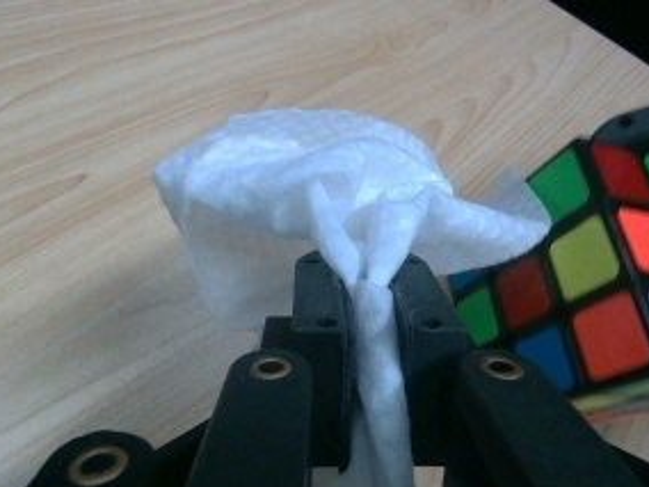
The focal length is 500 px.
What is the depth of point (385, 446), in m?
0.08
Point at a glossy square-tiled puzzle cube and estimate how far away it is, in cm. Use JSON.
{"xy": [643, 305], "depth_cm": 9.5}
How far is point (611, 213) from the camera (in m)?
0.10
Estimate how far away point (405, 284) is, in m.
0.09
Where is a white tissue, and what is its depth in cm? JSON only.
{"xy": [298, 181], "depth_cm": 9.6}
